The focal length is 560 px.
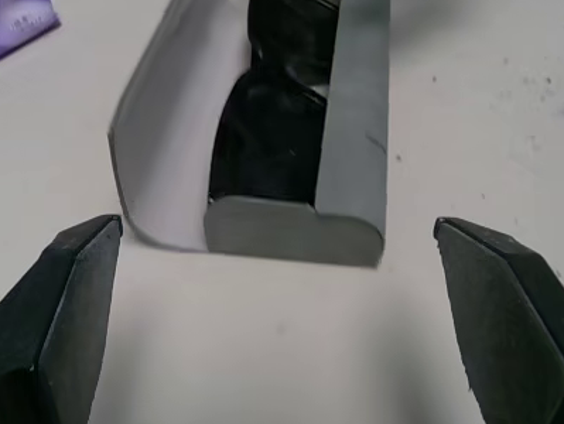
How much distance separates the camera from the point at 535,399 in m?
0.085

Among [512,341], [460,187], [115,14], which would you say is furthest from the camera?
[115,14]

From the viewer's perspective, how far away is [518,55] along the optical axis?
9.47 inches

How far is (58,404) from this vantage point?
0.079 metres

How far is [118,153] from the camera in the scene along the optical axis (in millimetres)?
162

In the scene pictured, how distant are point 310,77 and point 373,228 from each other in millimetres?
83

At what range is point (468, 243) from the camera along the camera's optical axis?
0.110 metres

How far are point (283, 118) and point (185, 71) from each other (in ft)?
0.194

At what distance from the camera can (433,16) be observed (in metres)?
0.265

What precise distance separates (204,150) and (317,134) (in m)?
0.052

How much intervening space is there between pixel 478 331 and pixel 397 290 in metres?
0.070

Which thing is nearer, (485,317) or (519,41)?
(485,317)

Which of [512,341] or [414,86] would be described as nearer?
[512,341]

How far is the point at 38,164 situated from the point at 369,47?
14.3 centimetres

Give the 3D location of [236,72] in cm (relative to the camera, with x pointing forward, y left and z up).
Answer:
(24.9, 2.1, 6.4)

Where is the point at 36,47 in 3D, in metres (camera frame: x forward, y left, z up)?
(0.282, 0.132, 0.089)

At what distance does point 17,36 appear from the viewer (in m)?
0.274

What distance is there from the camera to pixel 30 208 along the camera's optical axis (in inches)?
8.18

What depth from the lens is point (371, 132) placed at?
0.186 meters

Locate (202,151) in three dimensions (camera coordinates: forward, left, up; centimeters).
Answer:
(21.9, 3.2, 2.4)

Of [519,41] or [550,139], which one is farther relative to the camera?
[519,41]

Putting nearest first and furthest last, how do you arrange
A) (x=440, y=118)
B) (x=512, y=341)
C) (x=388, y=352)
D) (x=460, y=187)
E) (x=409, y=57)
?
(x=512, y=341) < (x=388, y=352) < (x=460, y=187) < (x=440, y=118) < (x=409, y=57)

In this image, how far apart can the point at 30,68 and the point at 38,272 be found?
0.711ft
